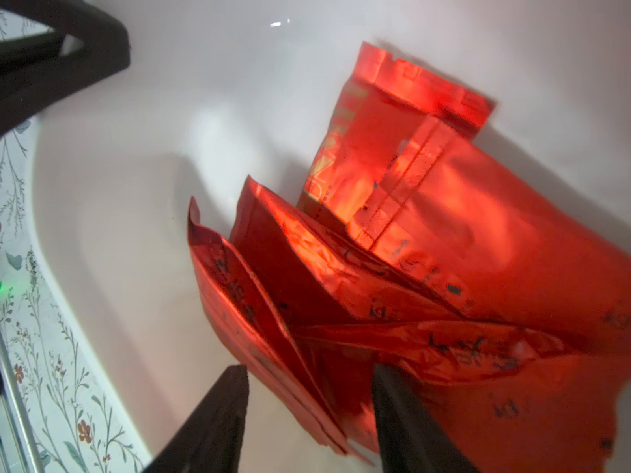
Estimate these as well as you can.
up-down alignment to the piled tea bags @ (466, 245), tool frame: up by 1.7 inches
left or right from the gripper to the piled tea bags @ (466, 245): right
